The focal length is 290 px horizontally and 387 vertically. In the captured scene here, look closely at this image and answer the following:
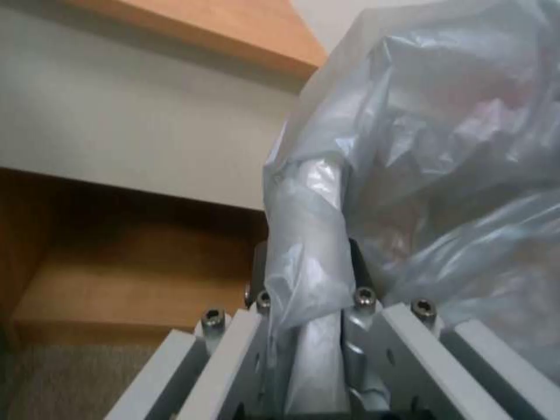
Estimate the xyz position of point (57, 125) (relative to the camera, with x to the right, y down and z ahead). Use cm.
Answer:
(-24.4, -7.4, 30.7)

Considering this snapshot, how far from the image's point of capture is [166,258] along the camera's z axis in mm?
571

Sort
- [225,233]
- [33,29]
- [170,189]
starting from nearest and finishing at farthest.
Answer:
[33,29]
[170,189]
[225,233]

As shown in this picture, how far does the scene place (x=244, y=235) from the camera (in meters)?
0.673

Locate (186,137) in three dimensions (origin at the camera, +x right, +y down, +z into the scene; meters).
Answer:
(-0.111, -0.069, 0.339)

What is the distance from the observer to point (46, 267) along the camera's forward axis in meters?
0.485

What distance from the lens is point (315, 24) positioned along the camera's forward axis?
61.2 cm

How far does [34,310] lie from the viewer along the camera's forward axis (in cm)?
43.8

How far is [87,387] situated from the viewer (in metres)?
0.449

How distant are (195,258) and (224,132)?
0.306 m

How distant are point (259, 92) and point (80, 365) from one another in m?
0.445

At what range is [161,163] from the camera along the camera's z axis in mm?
349

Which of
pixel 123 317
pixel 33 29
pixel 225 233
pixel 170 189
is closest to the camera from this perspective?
pixel 33 29

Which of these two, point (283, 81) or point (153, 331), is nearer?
point (283, 81)

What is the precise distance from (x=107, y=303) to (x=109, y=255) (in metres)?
0.085

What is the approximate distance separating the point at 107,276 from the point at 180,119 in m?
0.314

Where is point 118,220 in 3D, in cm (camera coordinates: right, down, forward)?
(-33.9, 0.9, 59.1)

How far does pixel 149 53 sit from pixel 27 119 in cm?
14.4

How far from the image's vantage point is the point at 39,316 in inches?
17.10

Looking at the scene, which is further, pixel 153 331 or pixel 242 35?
pixel 153 331

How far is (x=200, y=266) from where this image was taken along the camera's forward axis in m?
0.583

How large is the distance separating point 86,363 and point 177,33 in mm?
434
